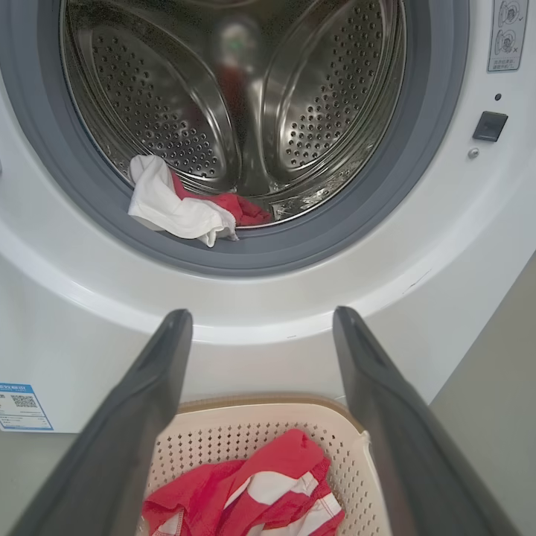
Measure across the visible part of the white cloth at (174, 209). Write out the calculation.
True size ≈ 11.2 cm
Endpoints: (129, 174), (214, 240)
Apparent size = sqrt((214 - 129)^2 + (240 - 174)^2) = 108 px
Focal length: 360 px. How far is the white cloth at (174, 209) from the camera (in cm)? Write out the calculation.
Distance = focal length * true size / apparent size = 360 * 11.2 / 108 = 37.3 cm
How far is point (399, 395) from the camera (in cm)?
7.1
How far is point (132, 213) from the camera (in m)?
0.326
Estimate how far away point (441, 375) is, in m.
0.457
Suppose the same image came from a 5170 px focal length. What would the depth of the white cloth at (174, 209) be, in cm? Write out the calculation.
Distance = focal length * true size / apparent size = 5170 * 11.2 / 108 = 536.1 cm
